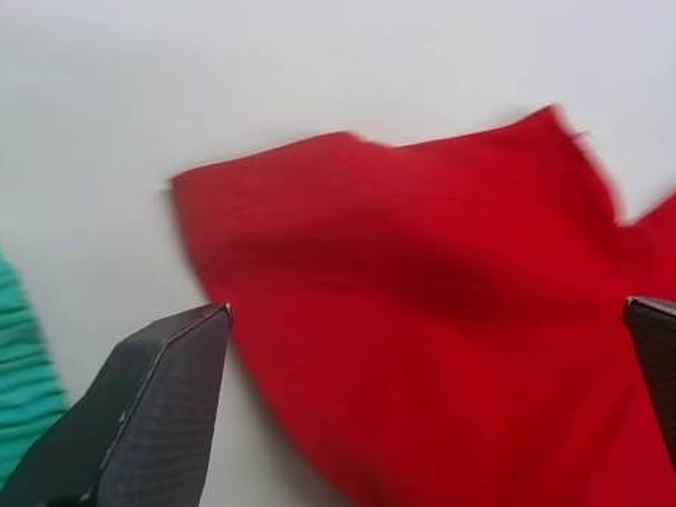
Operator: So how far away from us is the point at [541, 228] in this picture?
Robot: 14.8 cm
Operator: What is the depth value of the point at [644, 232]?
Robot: 16.6 cm
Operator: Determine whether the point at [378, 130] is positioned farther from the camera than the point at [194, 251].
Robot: yes
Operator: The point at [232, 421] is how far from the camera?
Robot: 11.2 cm
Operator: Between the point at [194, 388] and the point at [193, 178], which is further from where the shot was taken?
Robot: the point at [193, 178]
